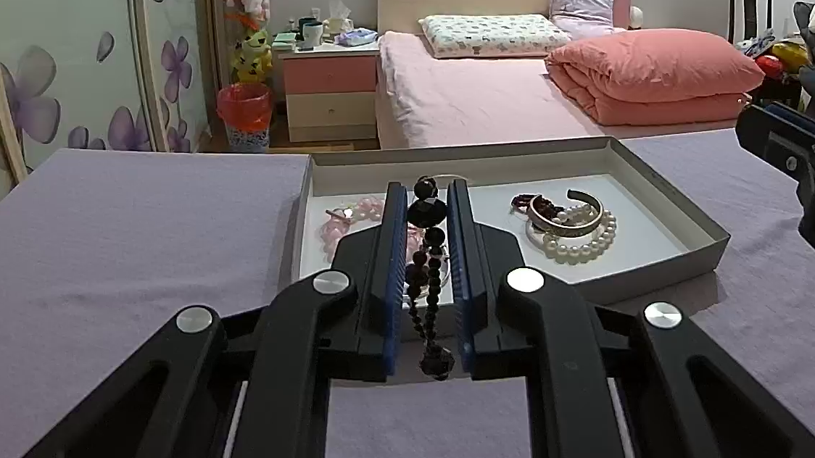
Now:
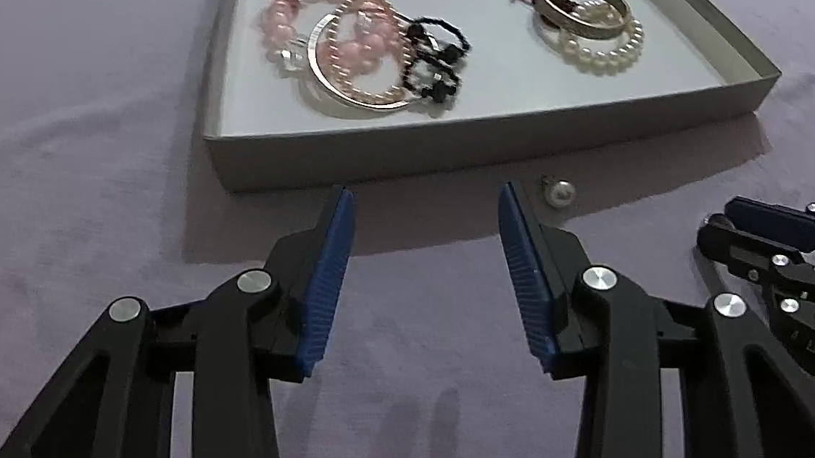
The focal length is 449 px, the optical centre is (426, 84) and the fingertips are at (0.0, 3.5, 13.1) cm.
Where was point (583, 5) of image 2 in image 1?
[566, 210]
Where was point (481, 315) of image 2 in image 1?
[465, 422]
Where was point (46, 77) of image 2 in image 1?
[150, 256]
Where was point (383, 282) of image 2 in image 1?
[398, 399]
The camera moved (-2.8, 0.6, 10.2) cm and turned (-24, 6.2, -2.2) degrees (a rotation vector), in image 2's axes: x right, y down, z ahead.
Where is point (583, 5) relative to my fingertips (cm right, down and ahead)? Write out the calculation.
Match in image 1: (566, 210)
Lens distortion: small
Without the rotation = (566, 210) rotated by (24, -6.2, 2.2) degrees = (509, 21)
Parallax in x = 509 - 583 = -74 px
Pixels from centre = 509 - 426 = 83 px
Depth = (focal length * move right - pixels from centre * move ahead) / parallax = (449 * (-2.8) - 83 * 10.2) / (-74) = (-1257.2 - 846.6) / (-74) = -2103.8 / (-74) = 28.4 cm
Right of the camera: about 10.5 cm
Down from the camera: about -5.3 cm
From the fingertips = (right, down, depth) - fingertips = (10.5, -5.3, 28.4) - (0.0, 3.5, 13.1) = (10.5, -8.8, 15.3) cm
Is that point where the fingertips would close? no
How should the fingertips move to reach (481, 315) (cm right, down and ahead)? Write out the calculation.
Match in image 1: (465, 422)
Lens distortion: too large to triangulate
Depth: about 14.3 cm
Right of the camera: about 1.9 cm
Down from the camera: about 8.2 cm
From the fingertips = (right, down, depth) - fingertips = (1.9, 8.2, 14.3) - (0.0, 3.5, 13.1) = (1.9, 4.7, 1.2) cm
Is that point where the fingertips would close? no
